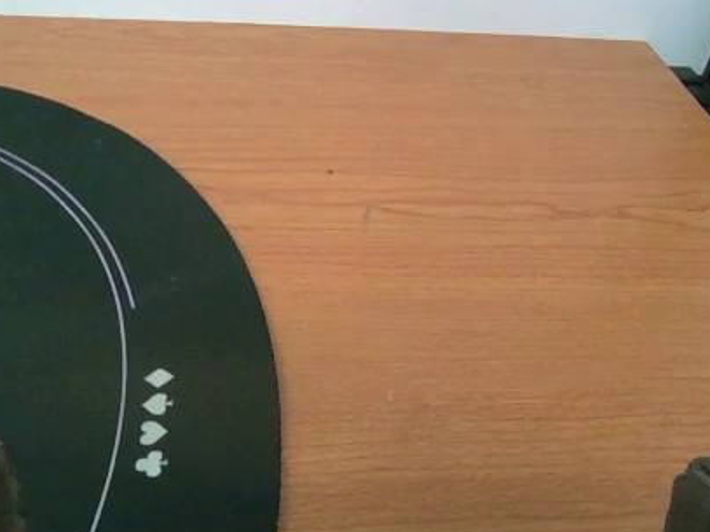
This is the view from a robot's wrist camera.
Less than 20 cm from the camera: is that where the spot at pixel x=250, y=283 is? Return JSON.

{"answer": false}

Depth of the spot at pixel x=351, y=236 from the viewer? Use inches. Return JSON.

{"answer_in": 11.6}

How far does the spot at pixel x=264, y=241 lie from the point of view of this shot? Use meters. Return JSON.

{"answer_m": 0.289}

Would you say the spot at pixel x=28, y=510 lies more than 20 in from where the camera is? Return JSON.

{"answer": false}

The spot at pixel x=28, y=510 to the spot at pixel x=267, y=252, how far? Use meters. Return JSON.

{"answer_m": 0.131}

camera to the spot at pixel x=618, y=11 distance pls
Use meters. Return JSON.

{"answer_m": 0.460}

